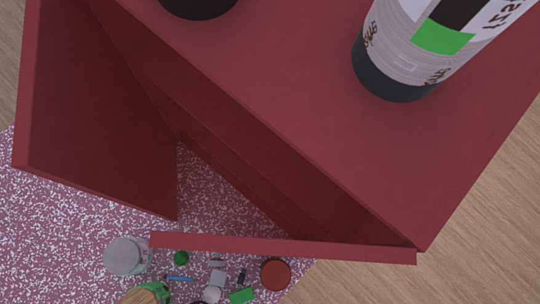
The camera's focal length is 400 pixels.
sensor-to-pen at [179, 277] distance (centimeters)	98.8
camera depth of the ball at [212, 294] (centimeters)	95.2
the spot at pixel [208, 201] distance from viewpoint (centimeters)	104.6
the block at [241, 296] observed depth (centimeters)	97.0
